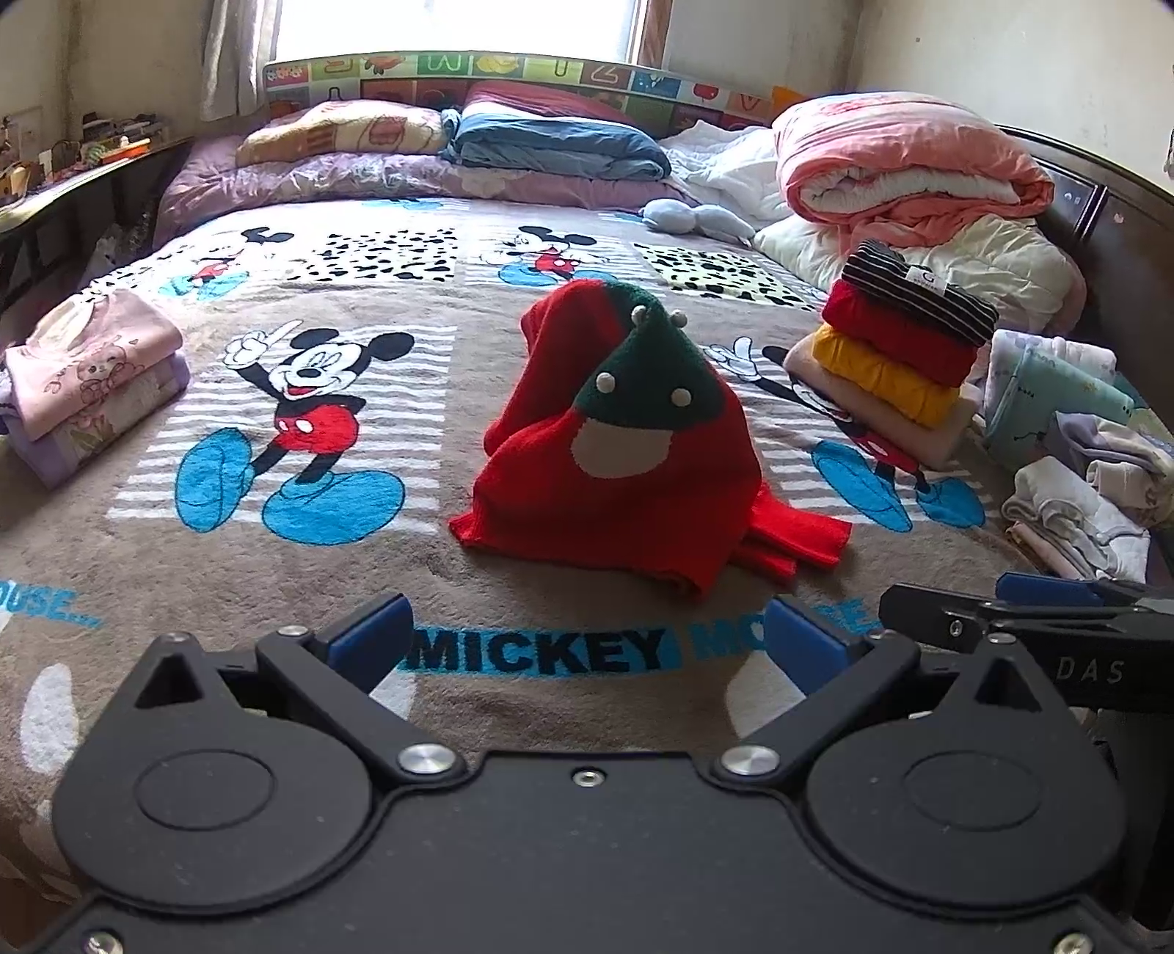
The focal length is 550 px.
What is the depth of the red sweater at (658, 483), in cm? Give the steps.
Actual size ≈ 15.6 cm
Opposite edges: (639, 572), (689, 343)
Size in the image = √((689 − 639)² + (572 − 343)²) = 234 px
Depth = focal length × actual size / size in the image = 550 × 15.6 / 234 = 36.7 cm
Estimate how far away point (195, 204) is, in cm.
104.0
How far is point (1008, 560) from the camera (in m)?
0.431
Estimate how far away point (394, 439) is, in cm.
44.8
